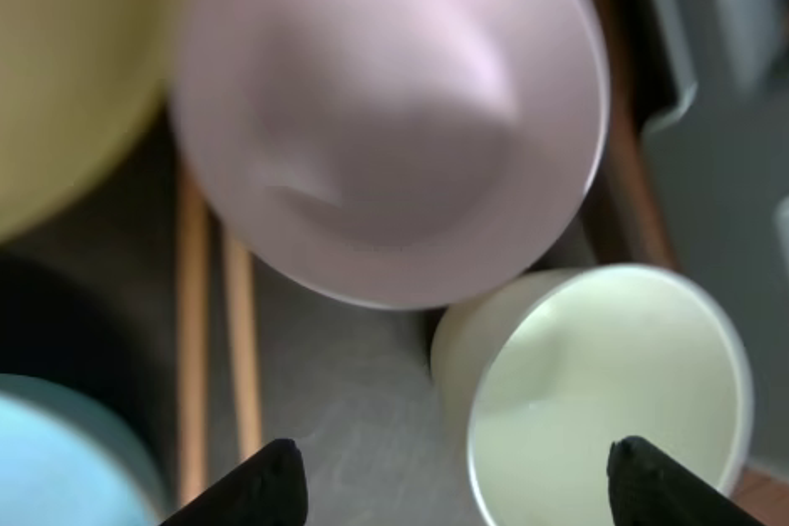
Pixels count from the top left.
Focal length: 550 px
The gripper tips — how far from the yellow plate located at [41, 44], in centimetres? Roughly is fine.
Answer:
Something like 18 cm.
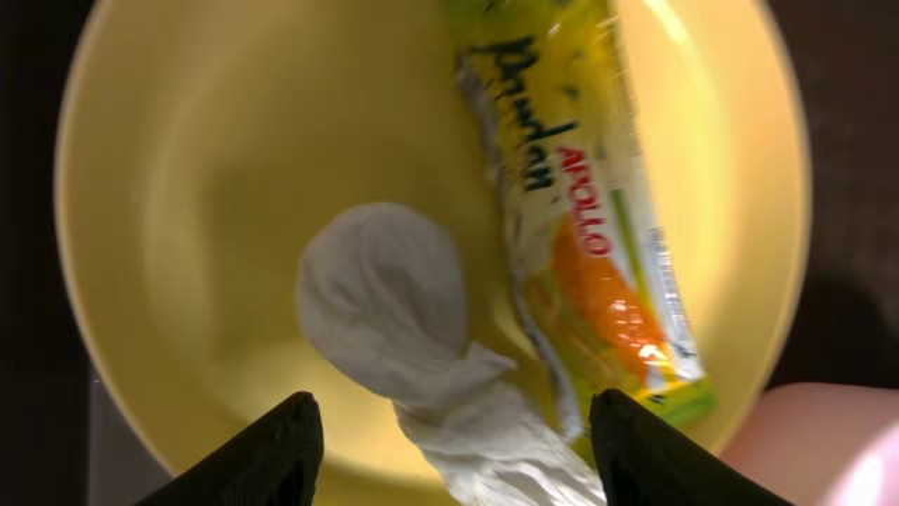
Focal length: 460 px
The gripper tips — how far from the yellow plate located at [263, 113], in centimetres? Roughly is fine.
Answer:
Something like 8 cm.
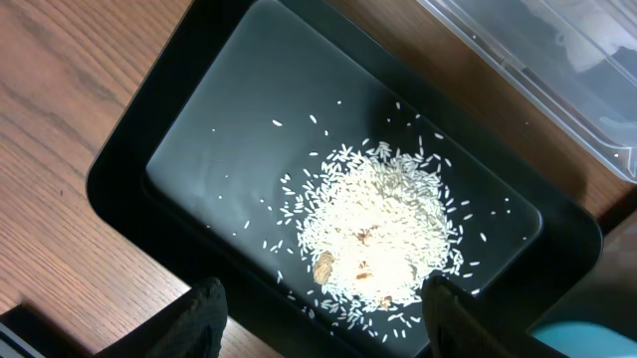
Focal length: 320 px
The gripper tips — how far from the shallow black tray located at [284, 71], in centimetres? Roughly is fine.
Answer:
Something like 16 cm.
